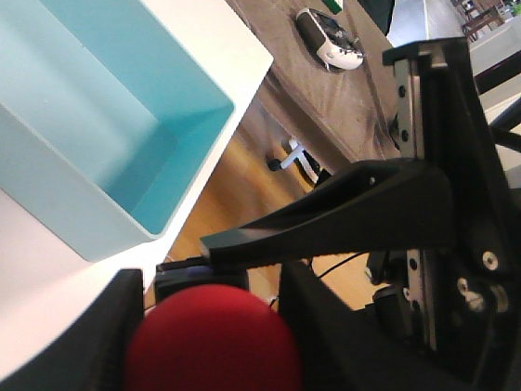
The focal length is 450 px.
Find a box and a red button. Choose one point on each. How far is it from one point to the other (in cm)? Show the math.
Box: at (67, 205), depth ≈ 38.4 cm
Red button: at (213, 348), depth ≈ 9.4 cm
Offset across the image ≈ 13.0 cm
Depth offset = 38.4 − 9.4 = 29.0 cm
Distance = √(offset across the image² + depth offset²) = √(13.0² + 29.0²) = 31.8 cm
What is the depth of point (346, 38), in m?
1.235
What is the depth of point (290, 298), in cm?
11.1
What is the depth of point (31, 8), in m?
0.513
